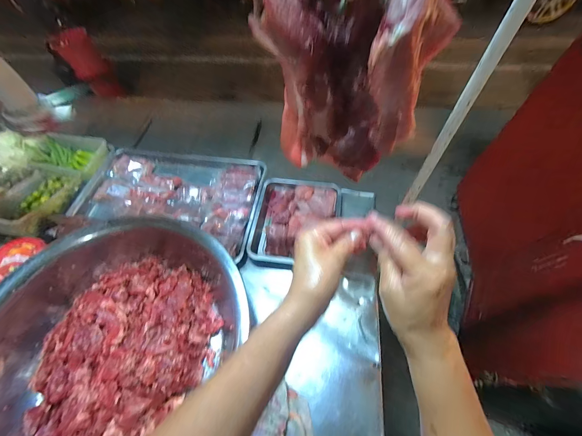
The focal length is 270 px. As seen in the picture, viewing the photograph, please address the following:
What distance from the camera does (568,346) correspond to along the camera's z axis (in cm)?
79.3

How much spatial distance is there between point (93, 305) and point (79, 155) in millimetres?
672

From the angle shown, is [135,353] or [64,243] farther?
[64,243]

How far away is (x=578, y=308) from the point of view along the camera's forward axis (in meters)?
0.780

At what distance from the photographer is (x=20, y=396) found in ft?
2.075

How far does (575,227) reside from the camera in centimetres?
83.7

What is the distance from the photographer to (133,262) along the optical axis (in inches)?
29.63

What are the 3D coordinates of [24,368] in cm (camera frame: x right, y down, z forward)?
(-68.0, 38.4, 68.9)

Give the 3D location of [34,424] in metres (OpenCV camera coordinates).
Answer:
(-0.525, 0.423, 0.554)

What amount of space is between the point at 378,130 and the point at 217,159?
728 millimetres

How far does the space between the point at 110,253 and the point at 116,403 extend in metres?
0.442

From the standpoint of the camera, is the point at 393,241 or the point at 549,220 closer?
the point at 393,241

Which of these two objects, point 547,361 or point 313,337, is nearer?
point 313,337

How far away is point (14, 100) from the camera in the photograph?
0.503m

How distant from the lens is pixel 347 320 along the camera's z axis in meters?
0.693

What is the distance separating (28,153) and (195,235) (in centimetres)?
76.0

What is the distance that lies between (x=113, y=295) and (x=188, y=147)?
1.840 m

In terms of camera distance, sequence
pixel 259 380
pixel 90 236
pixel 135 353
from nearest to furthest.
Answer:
pixel 259 380 < pixel 135 353 < pixel 90 236

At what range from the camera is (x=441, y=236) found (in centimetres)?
25.8

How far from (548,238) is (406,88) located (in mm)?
1003

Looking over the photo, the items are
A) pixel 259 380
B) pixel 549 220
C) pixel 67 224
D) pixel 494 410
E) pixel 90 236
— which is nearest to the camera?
pixel 259 380

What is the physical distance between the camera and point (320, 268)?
28.3 cm

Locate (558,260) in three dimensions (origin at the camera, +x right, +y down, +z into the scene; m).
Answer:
(0.843, 0.133, 0.851)
